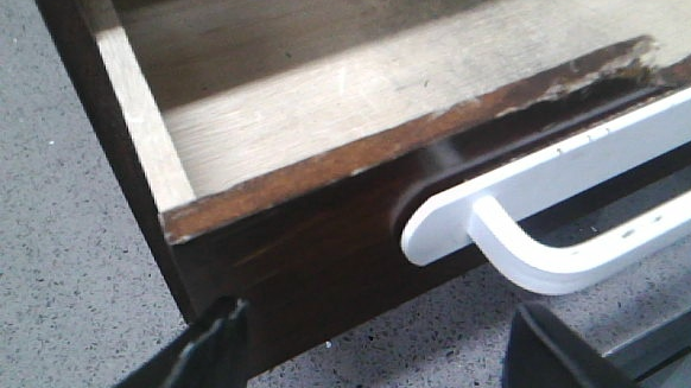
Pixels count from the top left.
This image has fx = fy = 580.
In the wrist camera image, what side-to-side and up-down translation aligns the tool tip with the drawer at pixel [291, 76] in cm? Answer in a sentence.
The alignment correction needed for the drawer in the end effector's frame is 3.8 cm left and 2.0 cm up.

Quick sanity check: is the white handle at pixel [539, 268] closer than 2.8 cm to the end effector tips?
No.

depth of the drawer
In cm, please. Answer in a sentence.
The drawer lies at roughly 26.5 cm from the camera.

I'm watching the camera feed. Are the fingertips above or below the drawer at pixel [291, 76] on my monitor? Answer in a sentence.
In the shot, the fingertips are below the drawer at pixel [291, 76].

